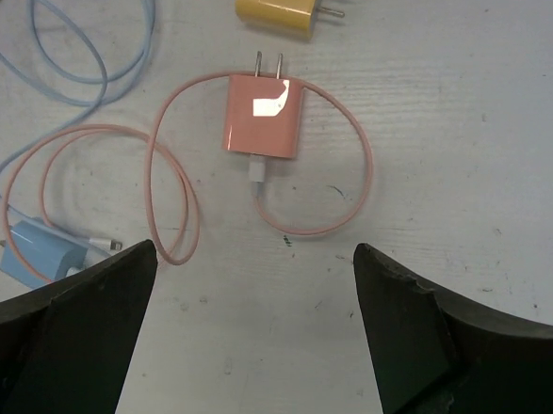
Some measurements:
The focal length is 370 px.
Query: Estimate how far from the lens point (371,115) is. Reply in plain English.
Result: The distance from the camera to point (371,115) is 219 millimeters.
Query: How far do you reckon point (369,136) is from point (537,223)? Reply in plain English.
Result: Measured point to point, point (369,136) and point (537,223) are 109 millimeters apart.
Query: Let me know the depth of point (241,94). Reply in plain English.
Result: From the viewpoint of this photo, point (241,94) is 203 millimeters away.
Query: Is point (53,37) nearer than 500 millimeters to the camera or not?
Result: Yes
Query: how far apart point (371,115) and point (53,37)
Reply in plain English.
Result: Taking depth into account, point (371,115) and point (53,37) are 216 millimeters apart.
